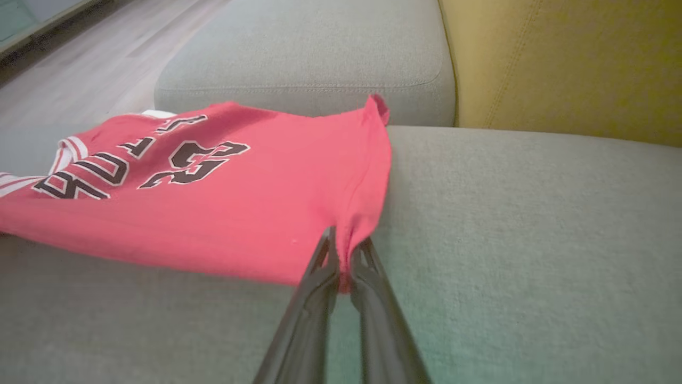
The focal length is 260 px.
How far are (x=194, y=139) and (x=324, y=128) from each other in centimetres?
12.6

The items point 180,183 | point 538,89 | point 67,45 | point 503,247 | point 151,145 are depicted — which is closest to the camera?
point 503,247

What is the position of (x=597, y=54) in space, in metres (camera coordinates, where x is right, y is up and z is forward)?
(0.274, 0.169, 0.264)

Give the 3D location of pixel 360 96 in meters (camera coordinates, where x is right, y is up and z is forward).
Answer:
(0.031, 0.185, 0.416)

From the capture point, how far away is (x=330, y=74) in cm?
42.3

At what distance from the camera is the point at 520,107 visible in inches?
13.44

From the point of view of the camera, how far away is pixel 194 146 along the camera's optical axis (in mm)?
251

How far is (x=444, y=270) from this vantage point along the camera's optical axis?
7.06 inches

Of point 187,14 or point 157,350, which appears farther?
point 187,14

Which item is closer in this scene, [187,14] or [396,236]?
[396,236]

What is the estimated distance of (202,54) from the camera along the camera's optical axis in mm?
502

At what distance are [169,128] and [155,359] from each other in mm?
199

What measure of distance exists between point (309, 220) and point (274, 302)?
0.060 meters

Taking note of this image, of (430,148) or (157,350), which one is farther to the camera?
(430,148)

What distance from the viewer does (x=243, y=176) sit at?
21.6 cm

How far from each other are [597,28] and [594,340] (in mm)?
300

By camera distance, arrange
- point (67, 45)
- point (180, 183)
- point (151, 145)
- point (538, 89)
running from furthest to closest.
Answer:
1. point (67, 45)
2. point (538, 89)
3. point (151, 145)
4. point (180, 183)

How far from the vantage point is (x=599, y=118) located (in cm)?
31.5

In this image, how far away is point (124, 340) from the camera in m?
0.170

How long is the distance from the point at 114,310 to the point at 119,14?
3.117 m

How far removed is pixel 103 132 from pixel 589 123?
22.30 inches

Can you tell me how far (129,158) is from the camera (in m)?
0.222

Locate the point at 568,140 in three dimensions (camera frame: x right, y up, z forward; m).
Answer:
(0.235, 0.076, 0.263)
